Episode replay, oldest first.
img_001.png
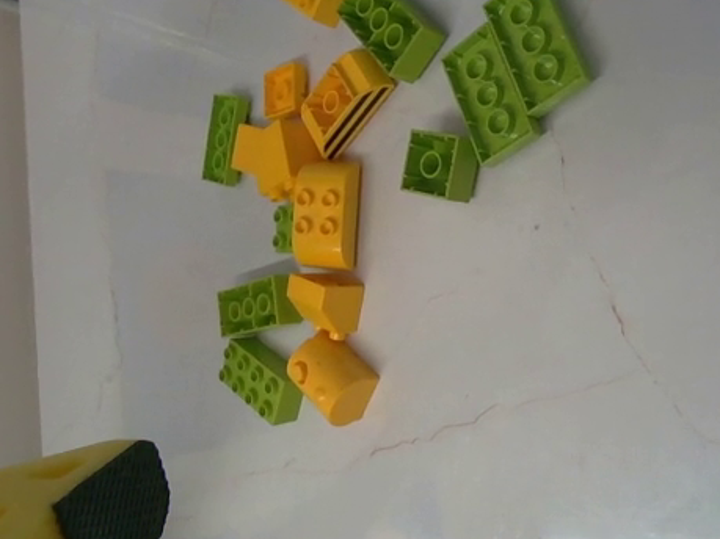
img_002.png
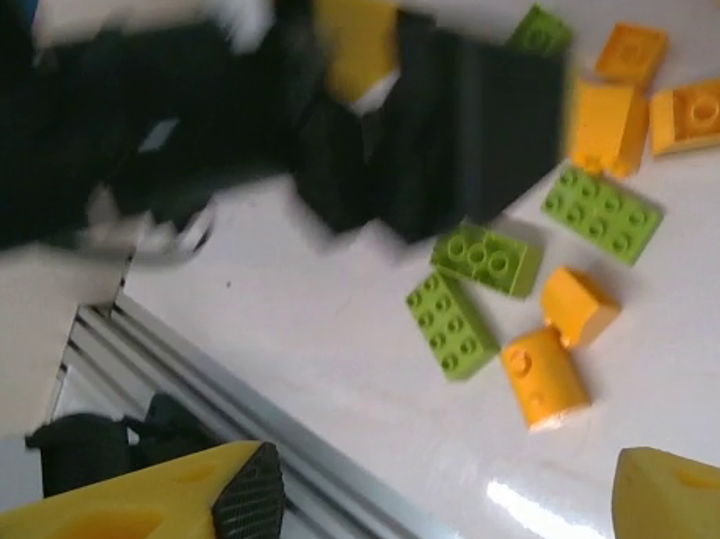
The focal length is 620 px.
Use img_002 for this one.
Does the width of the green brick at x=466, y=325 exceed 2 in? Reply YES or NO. NO
